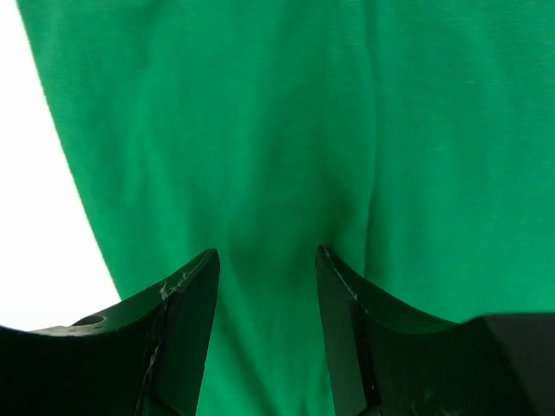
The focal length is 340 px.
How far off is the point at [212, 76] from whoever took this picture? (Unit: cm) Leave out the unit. 14.0
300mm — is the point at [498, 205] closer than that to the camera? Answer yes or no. Yes
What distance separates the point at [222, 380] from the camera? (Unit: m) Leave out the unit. 0.185
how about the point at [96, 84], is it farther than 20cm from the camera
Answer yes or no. No
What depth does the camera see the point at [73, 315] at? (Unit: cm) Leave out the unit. 19.6
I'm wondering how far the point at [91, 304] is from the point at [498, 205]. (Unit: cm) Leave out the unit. 20.9
